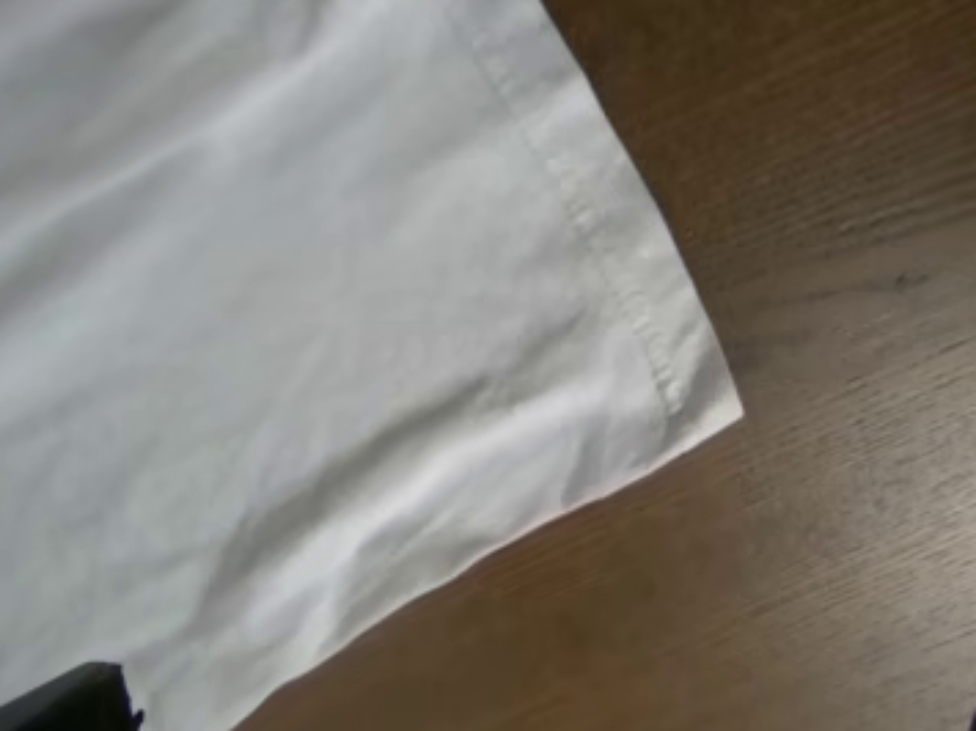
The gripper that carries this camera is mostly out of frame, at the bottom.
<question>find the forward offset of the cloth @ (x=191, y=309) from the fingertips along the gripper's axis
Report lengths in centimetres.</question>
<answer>14.4cm</answer>
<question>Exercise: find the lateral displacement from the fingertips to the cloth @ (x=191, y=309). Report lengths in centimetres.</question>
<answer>9.4cm left</answer>
